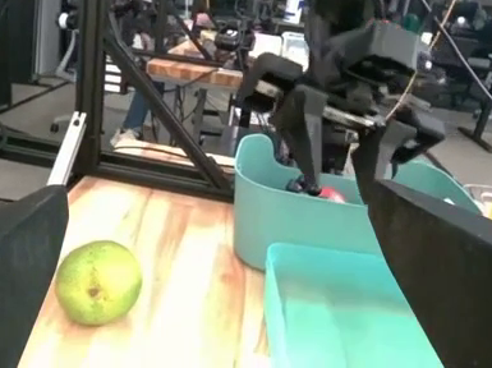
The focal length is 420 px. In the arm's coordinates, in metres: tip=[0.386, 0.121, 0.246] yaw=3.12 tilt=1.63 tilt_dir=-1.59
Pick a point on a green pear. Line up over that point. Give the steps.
Green pear: at (99, 277)
Where the gripper would land: below the image
Offset right in the image ≈ -0.078 m
Offset up in the image ≈ 0.217 m
Image right, in the arm's axes = (cos(yaw), sin(yaw)) = (cos(3.12), sin(3.12)) = (-1.000, 0.022)
Image up, in the arm's axes = (-sin(yaw), cos(yaw)) = (-0.022, -1.000)
Move = offset right * image right + offset up * image up = -0.078 * (-1.000, 0.022) + 0.217 * (-0.022, -1.000) = (0.073, -0.219) m
Goal = tip + move = (0.386, 0.121) + (0.073, -0.219) = (0.459, -0.098) m
Length of the move = sqrt(0.073^2 + (-0.219)^2) = 0.231 m
Already lined up (within 0.02 m)? 0.231 >= 0.02, so no
